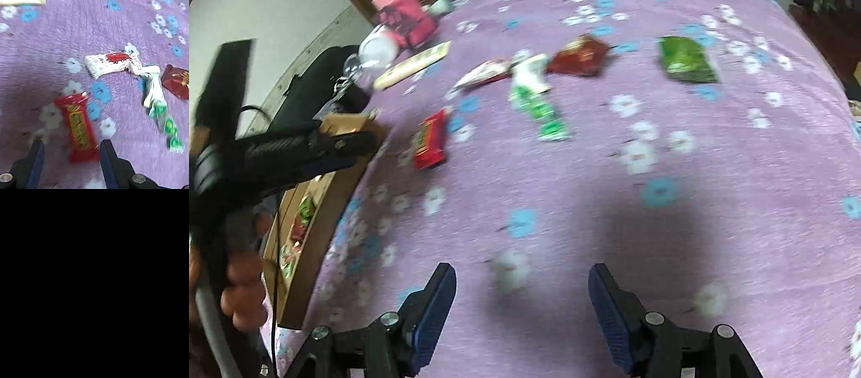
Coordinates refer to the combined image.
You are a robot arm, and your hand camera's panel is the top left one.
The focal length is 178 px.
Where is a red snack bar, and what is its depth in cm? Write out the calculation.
Location: (79, 128)
Opposite edges: (70, 94), (84, 162)
Span in the image = √((84 − 70)² + (162 − 94)²) = 69 px
True span ≈ 6.7 cm
Depth = focal length × true span ÷ span in the image = 178 × 6.7 ÷ 69 = 17.3 cm
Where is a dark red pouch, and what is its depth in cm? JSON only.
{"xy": [183, 83], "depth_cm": 19.4}
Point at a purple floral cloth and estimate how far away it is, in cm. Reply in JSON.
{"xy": [43, 31], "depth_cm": 21.0}
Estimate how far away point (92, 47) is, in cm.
21.5
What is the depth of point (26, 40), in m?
0.20
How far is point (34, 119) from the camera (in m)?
0.17
